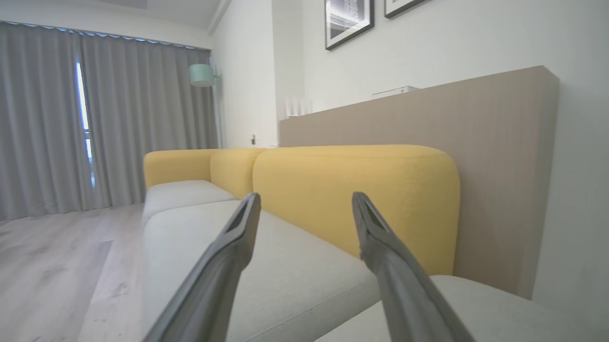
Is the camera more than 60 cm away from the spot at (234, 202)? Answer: Yes.
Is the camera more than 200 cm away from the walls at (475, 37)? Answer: No.
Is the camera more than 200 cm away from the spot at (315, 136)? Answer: No.
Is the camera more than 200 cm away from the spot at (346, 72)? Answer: No.
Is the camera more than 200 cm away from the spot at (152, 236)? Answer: No.
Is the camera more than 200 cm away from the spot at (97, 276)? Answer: No.
